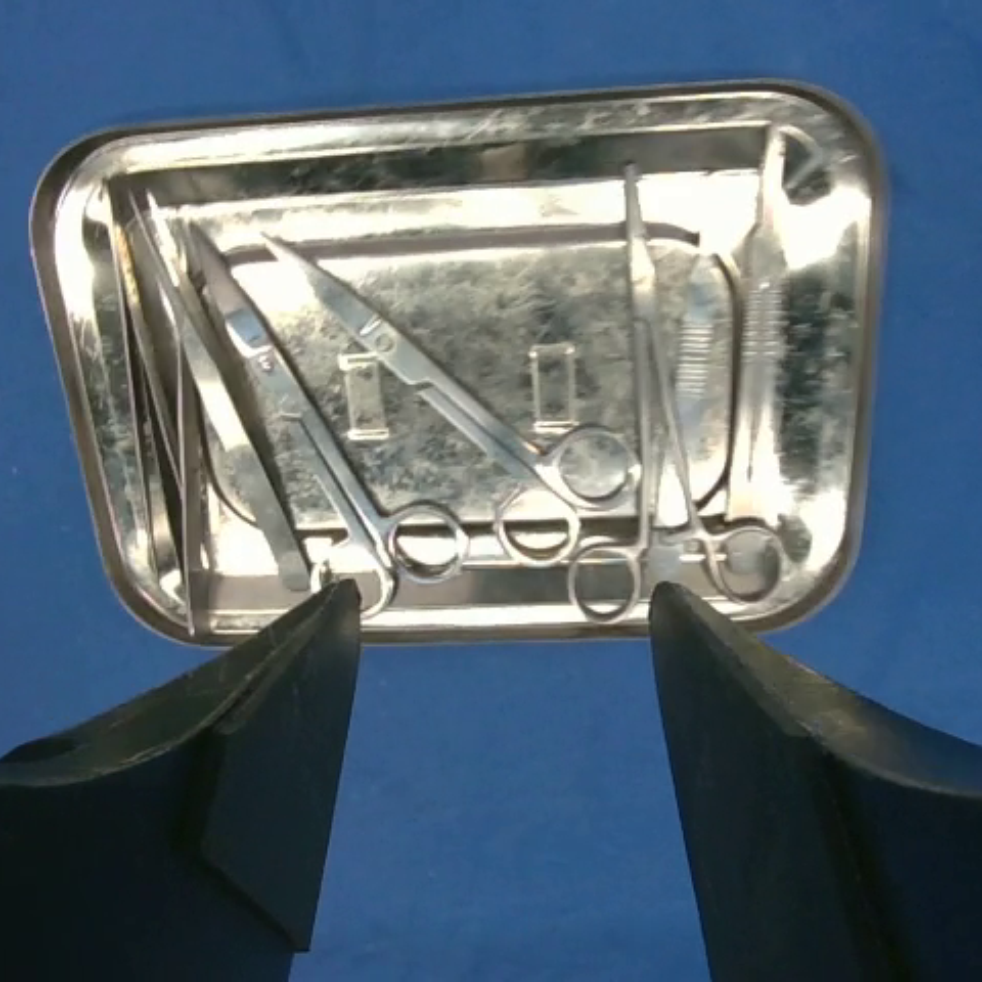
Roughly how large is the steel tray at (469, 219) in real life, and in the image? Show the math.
True span ≈ 25.0 cm
Edges: (67, 389), (872, 349)
Span in the image = √((872 − 67)² + (389 − 349)²) = 806 px
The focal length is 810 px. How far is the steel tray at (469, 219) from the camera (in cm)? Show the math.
Depth = focal length × true span / span in the image = 810 × 25.0 / 806 = 25.1 cm
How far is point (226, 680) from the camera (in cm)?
9.5
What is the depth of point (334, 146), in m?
0.23
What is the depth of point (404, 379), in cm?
24.9
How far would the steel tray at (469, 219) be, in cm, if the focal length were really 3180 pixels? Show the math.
Depth = focal length × true span / span in the image = 3180 × 25.0 / 806 = 98.6 cm
